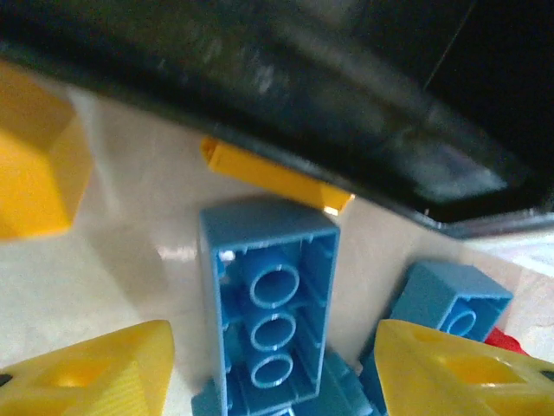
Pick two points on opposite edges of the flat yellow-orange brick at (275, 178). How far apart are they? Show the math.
Actual size ≈ 4.1 cm
Edge pixels: (199, 150), (346, 205)
Apparent size = √((346 − 199)² + (205 − 150)²) = 157 px
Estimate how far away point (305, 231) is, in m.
0.08
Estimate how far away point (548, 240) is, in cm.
7.8
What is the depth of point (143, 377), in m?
0.07
